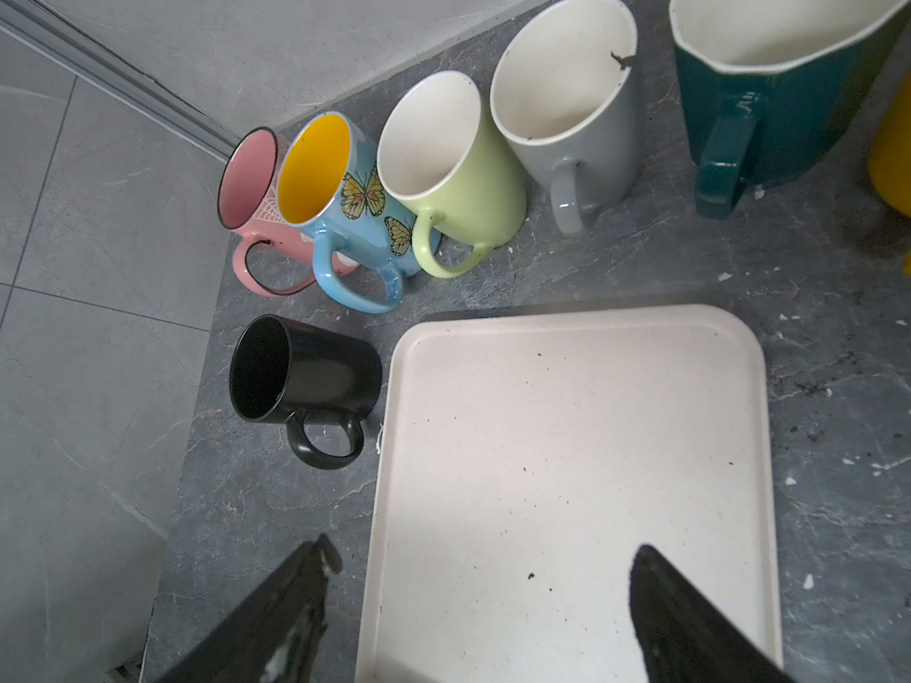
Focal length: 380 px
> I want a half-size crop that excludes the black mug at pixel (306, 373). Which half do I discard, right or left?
Left.
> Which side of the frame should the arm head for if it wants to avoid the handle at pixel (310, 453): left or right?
Right.
